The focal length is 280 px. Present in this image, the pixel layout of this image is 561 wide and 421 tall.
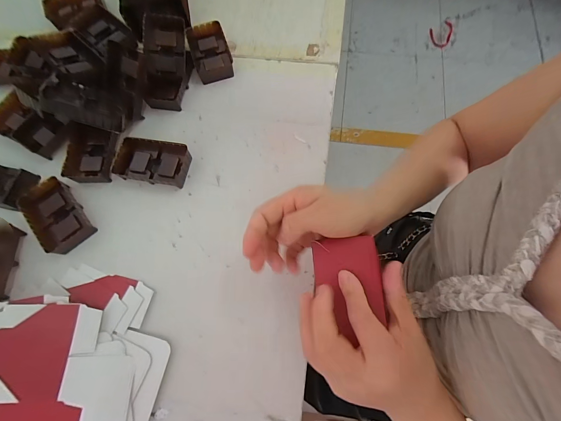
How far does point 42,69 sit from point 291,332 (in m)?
0.52

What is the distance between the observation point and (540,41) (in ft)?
4.26

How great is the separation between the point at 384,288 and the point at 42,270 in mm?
415

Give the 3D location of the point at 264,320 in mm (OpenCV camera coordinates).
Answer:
(-19, 129, 324)

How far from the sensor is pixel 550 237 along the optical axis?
17.3 cm

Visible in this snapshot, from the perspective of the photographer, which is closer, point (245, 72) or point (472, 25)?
point (245, 72)

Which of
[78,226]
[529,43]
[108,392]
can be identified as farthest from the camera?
[529,43]

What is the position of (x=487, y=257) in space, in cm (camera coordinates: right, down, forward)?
(15.9, 3.6, 21.3)

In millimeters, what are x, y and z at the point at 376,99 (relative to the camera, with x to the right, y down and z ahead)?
(438, -504, 1259)

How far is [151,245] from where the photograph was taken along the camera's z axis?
14.21 inches

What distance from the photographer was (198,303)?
0.33 meters

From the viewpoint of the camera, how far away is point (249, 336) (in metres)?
0.32

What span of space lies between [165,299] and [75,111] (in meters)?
0.26

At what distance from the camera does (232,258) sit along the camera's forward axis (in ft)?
1.16

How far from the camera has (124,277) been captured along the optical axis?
0.35 meters

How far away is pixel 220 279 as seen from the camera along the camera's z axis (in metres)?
0.34

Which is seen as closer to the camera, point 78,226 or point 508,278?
point 508,278

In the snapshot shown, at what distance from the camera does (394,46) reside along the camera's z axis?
1.37 metres

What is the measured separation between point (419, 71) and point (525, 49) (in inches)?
18.87

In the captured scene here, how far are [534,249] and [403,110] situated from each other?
1213 mm

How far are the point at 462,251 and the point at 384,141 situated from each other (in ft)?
3.50

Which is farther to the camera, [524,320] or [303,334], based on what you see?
[303,334]

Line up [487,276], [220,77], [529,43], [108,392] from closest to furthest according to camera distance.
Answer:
[487,276]
[108,392]
[220,77]
[529,43]
